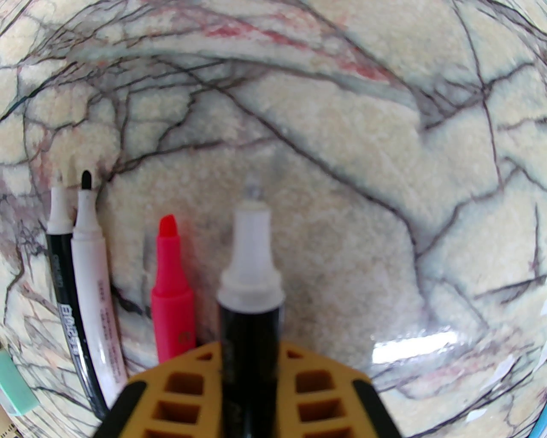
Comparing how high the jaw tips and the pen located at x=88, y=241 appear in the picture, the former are lower.
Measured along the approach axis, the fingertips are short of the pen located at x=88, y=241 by 2.1 centimetres.
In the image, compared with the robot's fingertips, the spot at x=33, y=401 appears lower.
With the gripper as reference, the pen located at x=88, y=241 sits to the left.
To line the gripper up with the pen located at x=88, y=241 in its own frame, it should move 5.5 centimetres to the left and 2.9 centimetres up.
